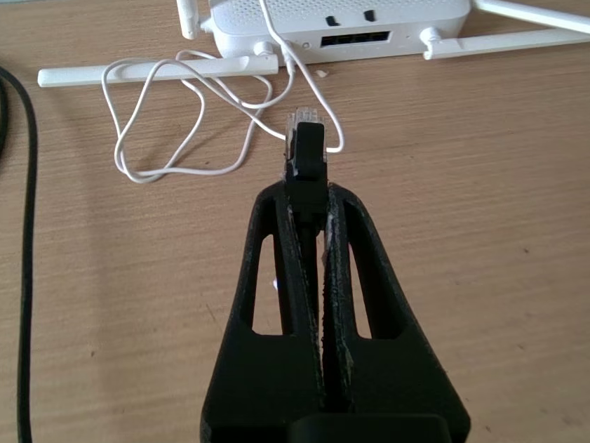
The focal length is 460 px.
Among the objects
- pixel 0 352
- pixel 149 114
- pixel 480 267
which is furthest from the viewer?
pixel 149 114

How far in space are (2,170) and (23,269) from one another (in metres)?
0.087

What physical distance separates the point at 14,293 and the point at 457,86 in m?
0.350

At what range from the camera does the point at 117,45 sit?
0.367 m

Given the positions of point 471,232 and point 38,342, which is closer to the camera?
point 38,342

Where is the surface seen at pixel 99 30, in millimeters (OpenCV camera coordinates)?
(-165, -161, 373)

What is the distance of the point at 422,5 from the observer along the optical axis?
35.7cm

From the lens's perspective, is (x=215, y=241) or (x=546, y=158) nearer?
(x=215, y=241)

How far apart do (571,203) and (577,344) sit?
0.099 meters

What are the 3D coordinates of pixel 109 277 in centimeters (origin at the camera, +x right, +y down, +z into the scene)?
(-11.6, 3.5, 27.6)

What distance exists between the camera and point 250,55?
0.346 meters

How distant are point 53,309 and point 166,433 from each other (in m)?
0.101

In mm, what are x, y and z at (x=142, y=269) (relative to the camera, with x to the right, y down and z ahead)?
(-95, 30, 279)

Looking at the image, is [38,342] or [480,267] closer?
[38,342]

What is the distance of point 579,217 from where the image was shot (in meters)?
0.315

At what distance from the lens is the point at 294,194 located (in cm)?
11.6

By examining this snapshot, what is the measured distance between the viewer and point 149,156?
320 mm

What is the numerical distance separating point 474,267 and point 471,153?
91 mm

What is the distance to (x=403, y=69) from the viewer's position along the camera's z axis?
1.229ft

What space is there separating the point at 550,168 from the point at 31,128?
372 millimetres

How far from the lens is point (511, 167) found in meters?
0.333

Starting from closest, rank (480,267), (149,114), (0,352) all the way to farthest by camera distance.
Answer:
(0,352) < (480,267) < (149,114)

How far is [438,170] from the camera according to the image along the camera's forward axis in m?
0.328
